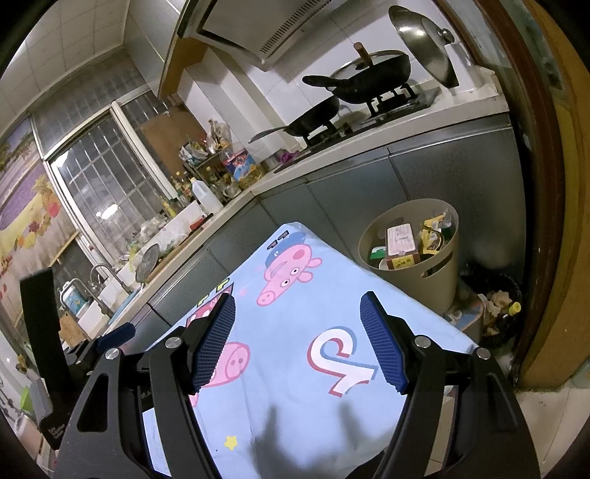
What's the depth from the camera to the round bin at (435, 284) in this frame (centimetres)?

Maybe 35.1 centimetres.

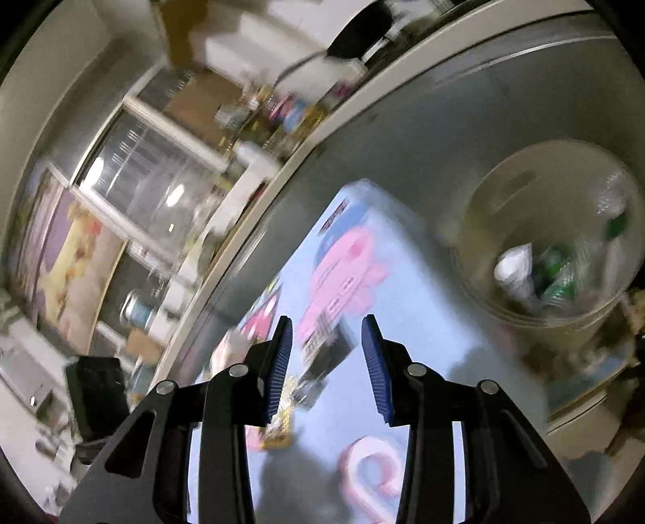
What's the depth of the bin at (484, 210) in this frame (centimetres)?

Maybe 22.8 centimetres.

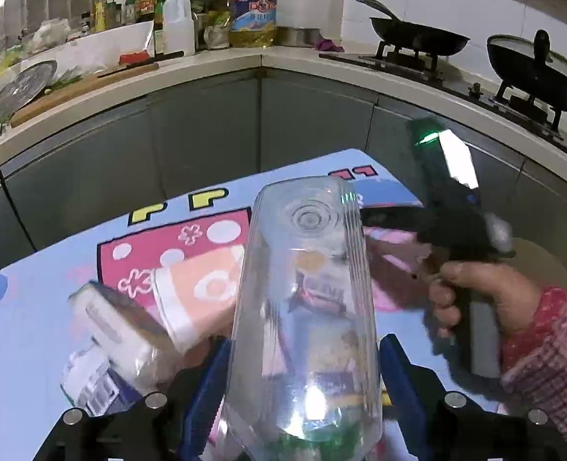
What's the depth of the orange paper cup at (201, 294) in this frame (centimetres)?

Maybe 21.2 centimetres.

